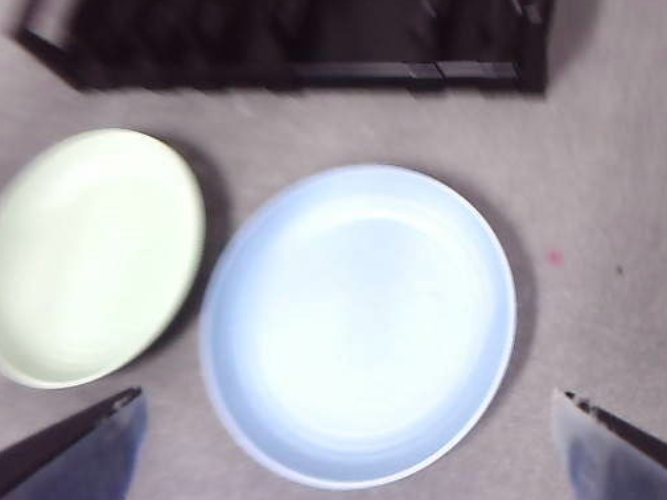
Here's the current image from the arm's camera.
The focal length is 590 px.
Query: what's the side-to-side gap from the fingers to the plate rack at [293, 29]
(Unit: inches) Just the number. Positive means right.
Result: -2.0
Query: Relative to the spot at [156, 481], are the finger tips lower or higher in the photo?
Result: higher
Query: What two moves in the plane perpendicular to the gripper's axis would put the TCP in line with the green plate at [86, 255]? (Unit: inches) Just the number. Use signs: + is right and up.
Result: -8.5, -2.8
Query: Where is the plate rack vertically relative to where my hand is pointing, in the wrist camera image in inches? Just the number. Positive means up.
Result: +3.6
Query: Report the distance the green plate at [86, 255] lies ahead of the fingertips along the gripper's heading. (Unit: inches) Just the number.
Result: 13.0
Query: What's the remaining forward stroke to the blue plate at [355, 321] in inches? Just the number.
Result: 9.2
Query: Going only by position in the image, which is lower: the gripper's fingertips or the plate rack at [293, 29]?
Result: the gripper's fingertips
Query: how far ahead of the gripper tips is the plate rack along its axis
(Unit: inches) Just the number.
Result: 14.7
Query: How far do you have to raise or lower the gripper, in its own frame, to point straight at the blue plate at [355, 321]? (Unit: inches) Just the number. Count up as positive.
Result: -3.4
